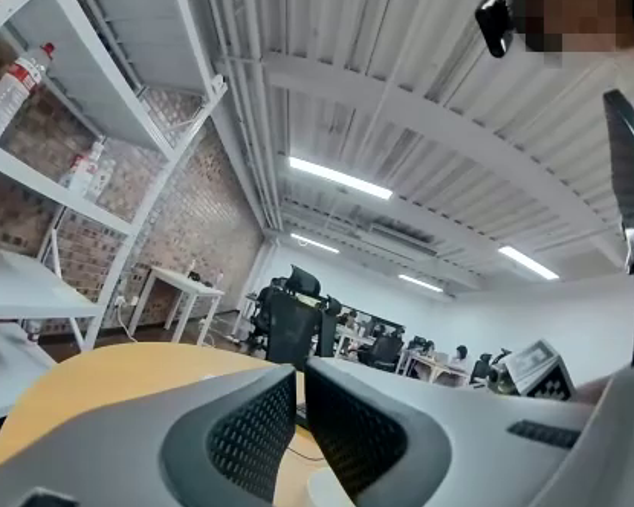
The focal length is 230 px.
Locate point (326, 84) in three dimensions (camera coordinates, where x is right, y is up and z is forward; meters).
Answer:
(0.093, 1.374, 1.633)

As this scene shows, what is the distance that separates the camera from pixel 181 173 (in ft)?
6.135

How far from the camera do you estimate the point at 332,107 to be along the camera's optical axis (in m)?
2.193

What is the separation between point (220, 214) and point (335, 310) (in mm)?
2061

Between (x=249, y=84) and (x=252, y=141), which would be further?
(x=252, y=141)

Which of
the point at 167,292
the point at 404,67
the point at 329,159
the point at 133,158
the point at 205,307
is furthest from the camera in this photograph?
the point at 205,307

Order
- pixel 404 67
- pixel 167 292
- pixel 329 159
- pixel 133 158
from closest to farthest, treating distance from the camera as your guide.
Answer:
1. pixel 133 158
2. pixel 404 67
3. pixel 167 292
4. pixel 329 159

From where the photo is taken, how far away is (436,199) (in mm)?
3128

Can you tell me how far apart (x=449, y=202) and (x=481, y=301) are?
2.593m

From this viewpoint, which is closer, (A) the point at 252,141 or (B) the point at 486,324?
(A) the point at 252,141

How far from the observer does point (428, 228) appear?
11.409ft

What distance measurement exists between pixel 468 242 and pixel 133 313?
4.637 meters

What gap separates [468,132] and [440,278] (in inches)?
135.19

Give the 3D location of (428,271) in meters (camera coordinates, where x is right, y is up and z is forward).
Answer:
(2.248, -0.352, 4.434)

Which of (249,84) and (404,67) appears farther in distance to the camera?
(249,84)

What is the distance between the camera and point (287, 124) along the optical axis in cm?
264.4

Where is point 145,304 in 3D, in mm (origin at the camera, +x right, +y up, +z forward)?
(-1715, -523, 1943)

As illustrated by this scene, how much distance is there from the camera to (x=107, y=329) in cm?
150.3

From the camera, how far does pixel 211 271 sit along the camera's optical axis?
333.6 centimetres

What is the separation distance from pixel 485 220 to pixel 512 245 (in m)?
0.841

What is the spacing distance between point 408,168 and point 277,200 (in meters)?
2.146

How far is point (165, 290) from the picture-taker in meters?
2.233

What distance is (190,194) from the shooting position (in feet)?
7.014
